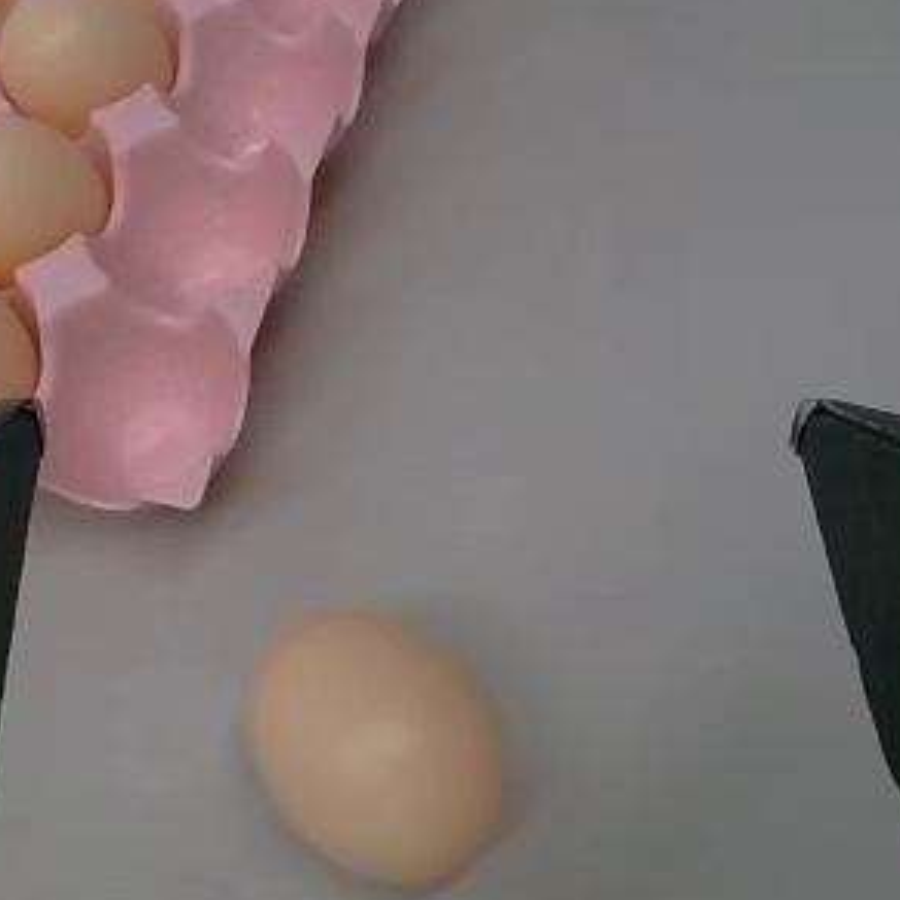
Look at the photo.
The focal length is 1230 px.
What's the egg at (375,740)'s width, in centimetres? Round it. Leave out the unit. 5
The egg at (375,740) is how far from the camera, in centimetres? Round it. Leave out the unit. 19
